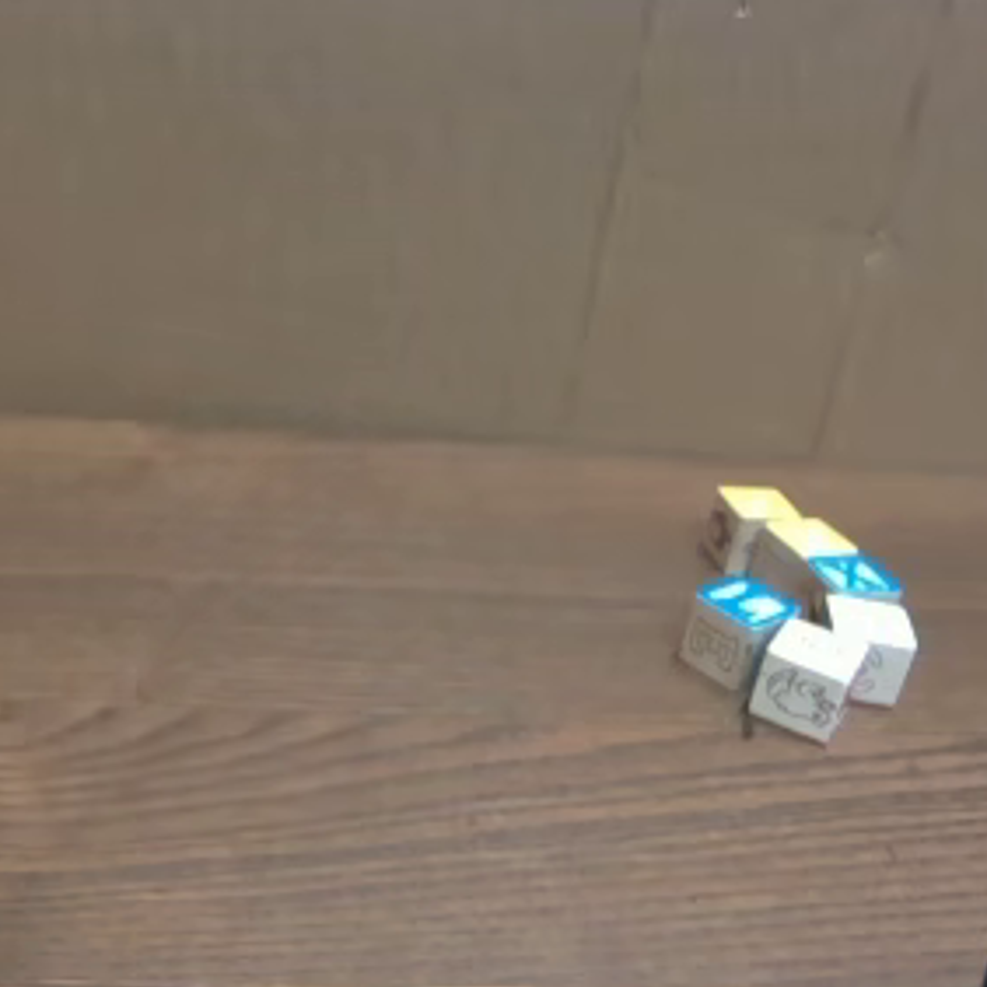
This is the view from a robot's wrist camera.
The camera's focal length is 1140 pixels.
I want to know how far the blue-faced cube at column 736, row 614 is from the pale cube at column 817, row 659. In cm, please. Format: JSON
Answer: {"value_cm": 3.5}
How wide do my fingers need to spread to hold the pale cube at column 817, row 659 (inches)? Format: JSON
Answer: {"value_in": 1.1}
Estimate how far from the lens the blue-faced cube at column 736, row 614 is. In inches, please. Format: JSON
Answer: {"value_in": 16.8}
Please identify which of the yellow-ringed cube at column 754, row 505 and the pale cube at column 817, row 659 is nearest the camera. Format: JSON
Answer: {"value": "pale cube"}
